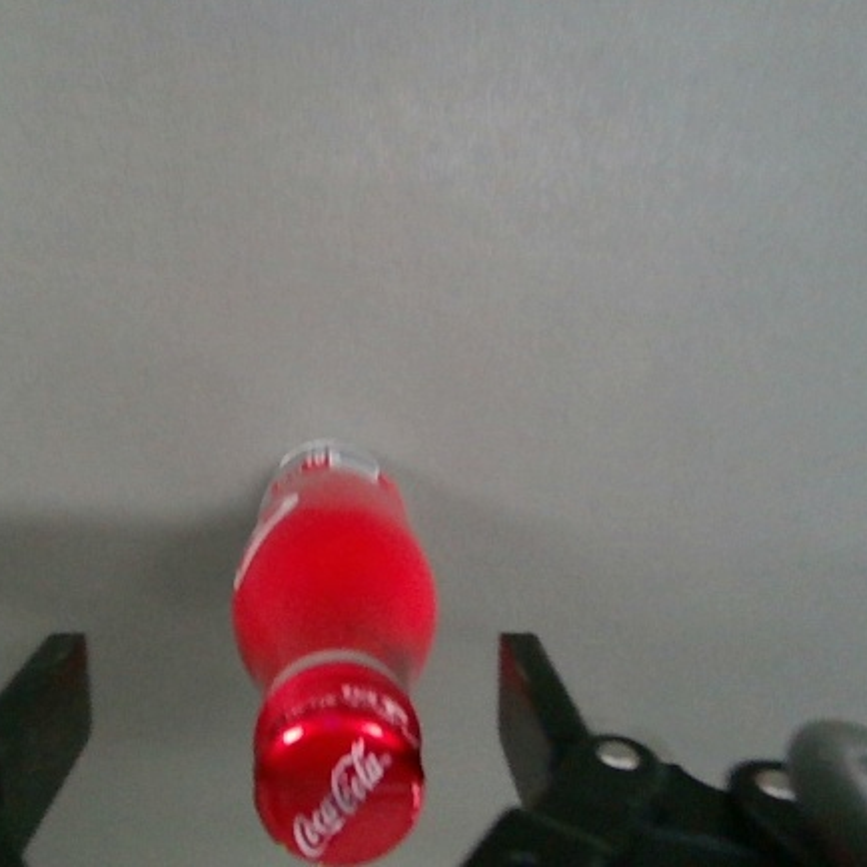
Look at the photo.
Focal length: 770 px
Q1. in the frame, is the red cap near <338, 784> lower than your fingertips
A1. yes

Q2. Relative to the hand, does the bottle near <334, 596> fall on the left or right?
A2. right

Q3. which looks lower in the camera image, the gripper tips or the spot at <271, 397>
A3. the gripper tips

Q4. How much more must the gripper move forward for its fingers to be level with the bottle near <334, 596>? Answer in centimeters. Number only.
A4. 0.7

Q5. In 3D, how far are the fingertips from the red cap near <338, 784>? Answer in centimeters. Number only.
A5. 4.2

